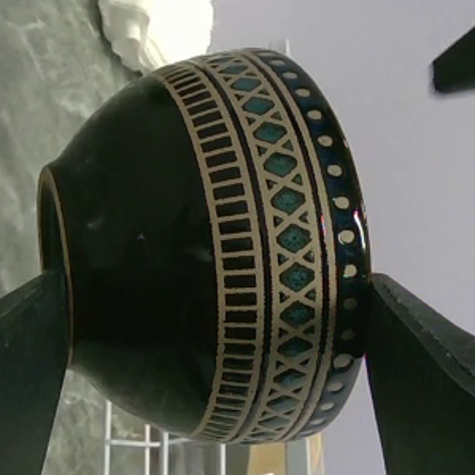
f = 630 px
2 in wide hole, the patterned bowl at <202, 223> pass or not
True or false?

False

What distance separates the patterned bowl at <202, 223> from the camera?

Approximately 5.1 in

